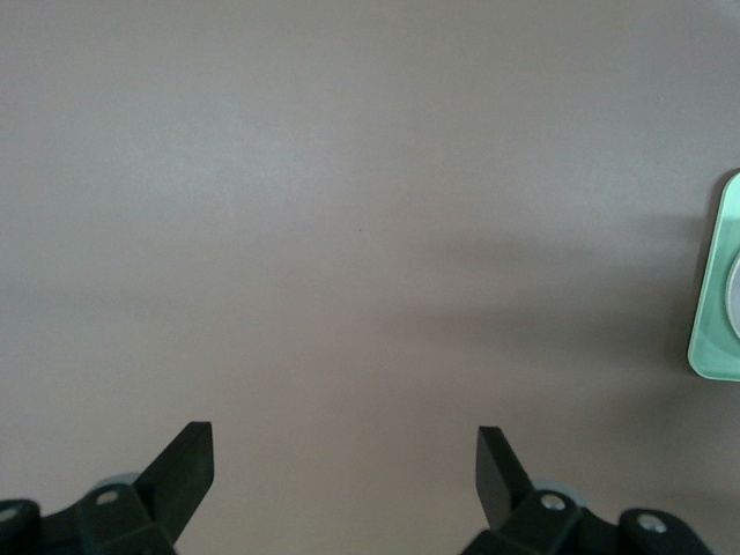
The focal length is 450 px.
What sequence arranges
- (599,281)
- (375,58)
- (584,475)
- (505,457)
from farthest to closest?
(584,475) > (599,281) > (375,58) > (505,457)

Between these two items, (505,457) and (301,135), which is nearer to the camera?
(505,457)

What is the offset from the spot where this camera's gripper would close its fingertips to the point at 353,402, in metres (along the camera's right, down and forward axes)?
(-0.016, 0.095, 0.421)

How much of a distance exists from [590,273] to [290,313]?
0.379 m

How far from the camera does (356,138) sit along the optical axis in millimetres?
534

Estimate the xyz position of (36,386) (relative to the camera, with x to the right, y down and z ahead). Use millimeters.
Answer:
(-443, 137, 583)

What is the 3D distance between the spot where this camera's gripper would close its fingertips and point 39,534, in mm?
91

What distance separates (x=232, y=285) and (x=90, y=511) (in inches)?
18.77

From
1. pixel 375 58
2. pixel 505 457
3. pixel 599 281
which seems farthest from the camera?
pixel 599 281

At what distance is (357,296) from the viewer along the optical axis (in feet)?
1.847

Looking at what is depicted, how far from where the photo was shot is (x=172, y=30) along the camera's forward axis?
0.515 m

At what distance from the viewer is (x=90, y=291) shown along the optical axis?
0.564 m

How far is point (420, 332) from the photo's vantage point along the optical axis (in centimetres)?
57.0

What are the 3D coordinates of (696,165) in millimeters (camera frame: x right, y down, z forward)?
(391, -141, 538)

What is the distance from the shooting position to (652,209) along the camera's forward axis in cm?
54.6

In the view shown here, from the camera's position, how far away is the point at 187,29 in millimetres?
515

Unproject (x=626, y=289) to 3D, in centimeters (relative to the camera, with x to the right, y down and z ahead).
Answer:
(31.8, 0.9, 56.1)

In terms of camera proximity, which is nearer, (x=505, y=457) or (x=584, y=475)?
(x=505, y=457)

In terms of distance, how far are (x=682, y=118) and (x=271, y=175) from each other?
0.497 m

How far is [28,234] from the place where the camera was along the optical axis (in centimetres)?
55.2

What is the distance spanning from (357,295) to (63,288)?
37.4cm

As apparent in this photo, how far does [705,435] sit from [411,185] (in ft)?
1.683

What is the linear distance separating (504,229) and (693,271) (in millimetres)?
246

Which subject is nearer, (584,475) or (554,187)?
(554,187)

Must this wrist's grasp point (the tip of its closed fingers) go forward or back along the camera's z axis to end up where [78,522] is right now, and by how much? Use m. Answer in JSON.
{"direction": "back", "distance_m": 0.065}

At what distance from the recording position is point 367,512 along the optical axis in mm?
610

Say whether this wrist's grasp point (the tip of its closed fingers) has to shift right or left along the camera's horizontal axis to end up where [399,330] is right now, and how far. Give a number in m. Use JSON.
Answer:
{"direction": "right", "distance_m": 0.043}
